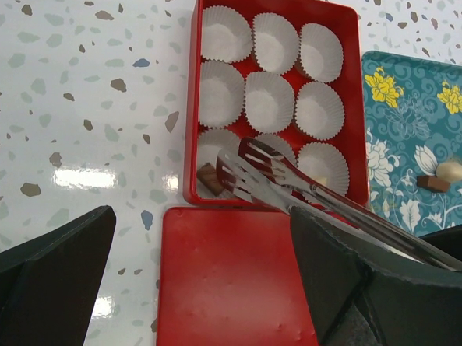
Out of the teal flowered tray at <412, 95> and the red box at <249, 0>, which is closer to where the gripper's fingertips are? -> the red box
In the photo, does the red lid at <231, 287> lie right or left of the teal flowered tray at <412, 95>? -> left
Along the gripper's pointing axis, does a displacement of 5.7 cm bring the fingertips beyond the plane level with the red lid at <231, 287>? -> yes
